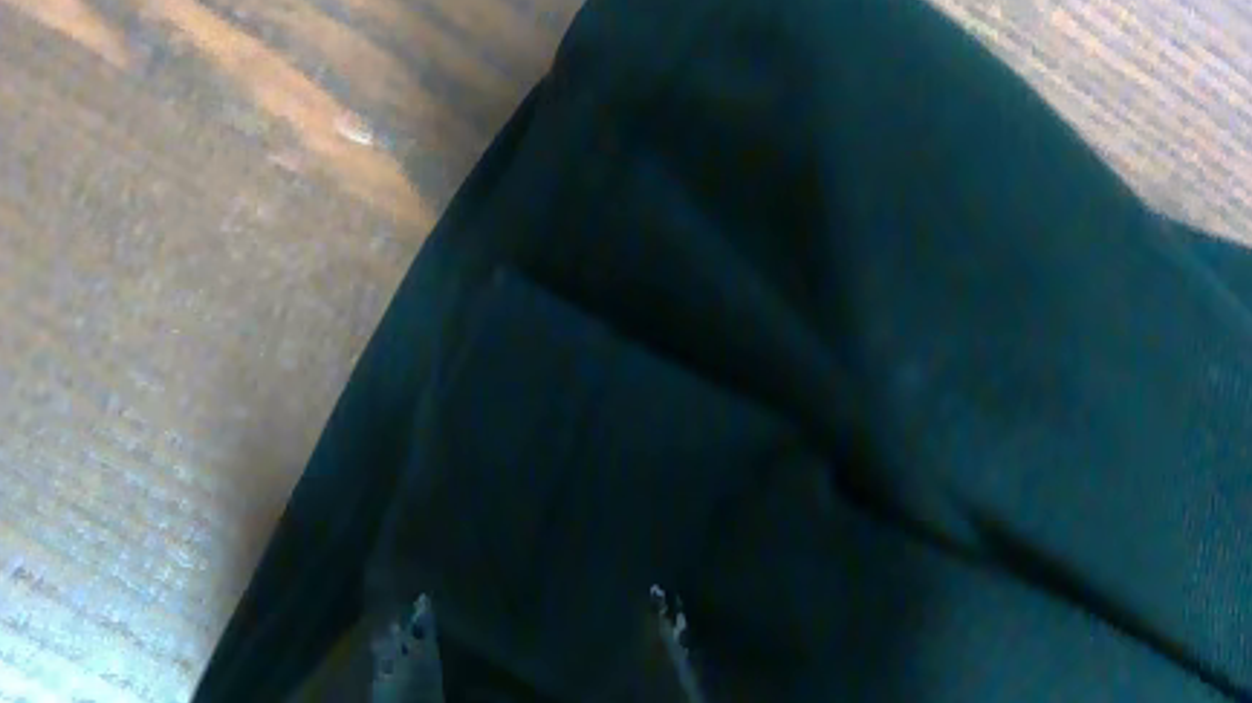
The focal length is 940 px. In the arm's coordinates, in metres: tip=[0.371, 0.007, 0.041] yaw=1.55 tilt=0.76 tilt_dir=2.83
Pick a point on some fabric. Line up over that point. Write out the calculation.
Fabric: pixel (813, 368)
Where the gripper would land: (453, 611)
Gap right in the picture ~ 0.058 m
Gap up in the picture ~ 0.038 m
Picture right, in the arm's axes = (cos(yaw), sin(yaw)) = (cos(1.55), sin(1.55)) = (0.021, 1.000)
Picture up, in the arm's axes = (-sin(yaw), cos(yaw)) = (-1.000, 0.021)
Move = gap right * picture right + gap up * picture up = 0.058 * (0.021, 1.000) + 0.038 * (-1.000, 0.021) = (-0.037, 0.059) m
Target = tip + move = (0.371, 0.007) + (-0.037, 0.059) = (0.334, 0.066) m
Length of the move = sqrt((-0.037)**2 + 0.059**2) = 0.070 m
Lined up already (within 0.02 m)? 0.070 >= 0.02, so no
